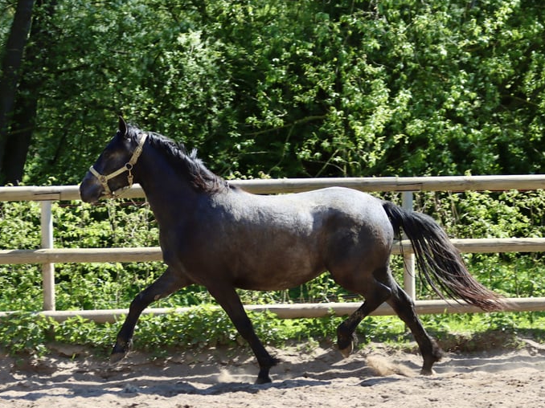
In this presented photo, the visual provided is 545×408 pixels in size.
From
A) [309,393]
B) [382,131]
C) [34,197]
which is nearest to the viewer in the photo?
[309,393]

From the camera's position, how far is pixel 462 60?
2212cm

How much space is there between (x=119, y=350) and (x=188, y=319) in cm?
122

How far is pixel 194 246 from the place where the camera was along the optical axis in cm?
1125

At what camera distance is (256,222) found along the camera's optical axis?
11359mm

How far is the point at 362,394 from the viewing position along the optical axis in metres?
10.3

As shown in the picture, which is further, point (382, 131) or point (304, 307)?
point (382, 131)

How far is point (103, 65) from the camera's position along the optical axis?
2279cm

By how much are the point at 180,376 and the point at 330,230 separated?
5.95 feet

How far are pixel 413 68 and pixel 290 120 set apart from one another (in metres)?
1.97

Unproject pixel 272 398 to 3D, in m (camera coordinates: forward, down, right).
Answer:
(10.17, 1.29, 0.00)

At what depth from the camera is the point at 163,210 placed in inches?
454

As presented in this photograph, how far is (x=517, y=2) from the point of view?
22365 millimetres

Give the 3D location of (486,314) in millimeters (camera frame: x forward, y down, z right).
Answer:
(13646, 983, 1905)

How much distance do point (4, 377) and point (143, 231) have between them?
2350mm

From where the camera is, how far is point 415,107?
21.7 meters

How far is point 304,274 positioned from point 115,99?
11.6 metres

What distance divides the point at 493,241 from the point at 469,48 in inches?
419

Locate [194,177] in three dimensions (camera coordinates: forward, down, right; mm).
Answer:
(11594, -197, -592)

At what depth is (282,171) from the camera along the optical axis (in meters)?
22.9

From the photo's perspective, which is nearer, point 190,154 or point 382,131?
point 190,154

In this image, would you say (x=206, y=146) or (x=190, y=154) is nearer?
(x=190, y=154)

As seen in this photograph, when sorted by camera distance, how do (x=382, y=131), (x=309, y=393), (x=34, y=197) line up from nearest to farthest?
(x=309, y=393) < (x=34, y=197) < (x=382, y=131)
